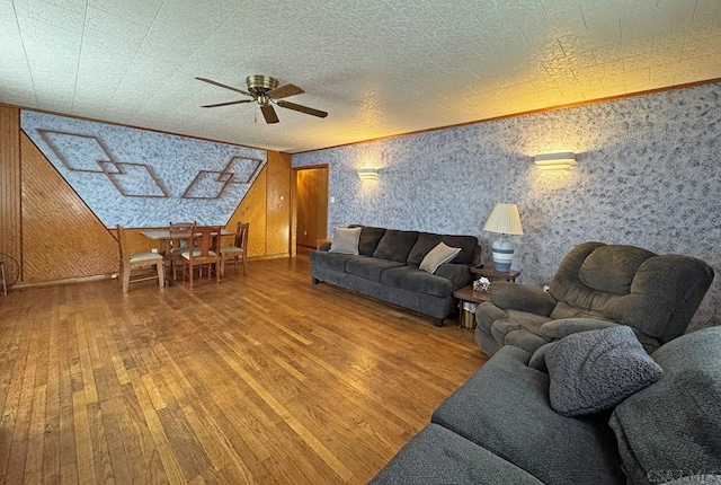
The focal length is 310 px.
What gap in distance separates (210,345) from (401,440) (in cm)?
190

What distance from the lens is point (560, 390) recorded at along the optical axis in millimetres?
1293

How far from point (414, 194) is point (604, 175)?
7.71ft

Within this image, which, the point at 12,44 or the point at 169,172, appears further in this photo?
the point at 169,172

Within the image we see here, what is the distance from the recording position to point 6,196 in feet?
13.4

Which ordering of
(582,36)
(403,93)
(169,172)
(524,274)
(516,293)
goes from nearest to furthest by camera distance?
(582,36), (516,293), (403,93), (524,274), (169,172)

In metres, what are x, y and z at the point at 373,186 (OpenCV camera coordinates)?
(0.23, -0.99, 5.46)

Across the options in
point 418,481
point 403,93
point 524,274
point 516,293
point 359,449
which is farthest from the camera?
point 524,274

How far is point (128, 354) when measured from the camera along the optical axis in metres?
2.55

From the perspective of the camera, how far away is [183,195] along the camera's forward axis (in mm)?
5707

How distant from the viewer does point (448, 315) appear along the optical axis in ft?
11.7

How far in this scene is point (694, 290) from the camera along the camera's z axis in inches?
71.1

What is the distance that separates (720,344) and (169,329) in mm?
3773

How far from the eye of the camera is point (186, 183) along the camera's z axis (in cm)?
572

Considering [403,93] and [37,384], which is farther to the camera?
[403,93]

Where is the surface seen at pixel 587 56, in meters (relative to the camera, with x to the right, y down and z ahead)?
(1.70, -1.38, 2.30)

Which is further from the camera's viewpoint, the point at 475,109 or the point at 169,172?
the point at 169,172

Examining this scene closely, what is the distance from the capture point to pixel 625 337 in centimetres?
133

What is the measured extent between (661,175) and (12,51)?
18.6ft

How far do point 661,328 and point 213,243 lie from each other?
5936 millimetres

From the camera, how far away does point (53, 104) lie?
392 cm

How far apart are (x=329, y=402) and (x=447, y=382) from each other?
0.89 meters

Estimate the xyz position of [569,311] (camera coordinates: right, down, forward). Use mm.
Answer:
(1590, 527, 2348)
